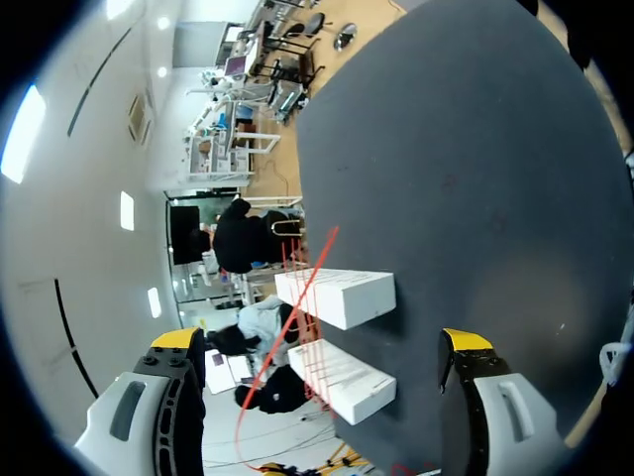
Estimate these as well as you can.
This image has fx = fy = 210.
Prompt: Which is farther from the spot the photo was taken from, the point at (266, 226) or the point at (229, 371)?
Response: Looks like the point at (229, 371).

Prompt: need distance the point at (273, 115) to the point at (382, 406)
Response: Around 12.3 ft, point to point.

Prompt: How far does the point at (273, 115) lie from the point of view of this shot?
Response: I'd say 9.8 ft.

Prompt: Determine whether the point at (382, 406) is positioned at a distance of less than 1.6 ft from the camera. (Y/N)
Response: Y

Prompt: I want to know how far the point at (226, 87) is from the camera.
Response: Maybe 6.8 ft.

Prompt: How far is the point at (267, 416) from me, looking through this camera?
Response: 7.1 ft.

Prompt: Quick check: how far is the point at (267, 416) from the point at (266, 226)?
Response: Somewhere around 9.0 ft.

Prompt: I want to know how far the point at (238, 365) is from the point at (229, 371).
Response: Somewhere around 0.5 ft.

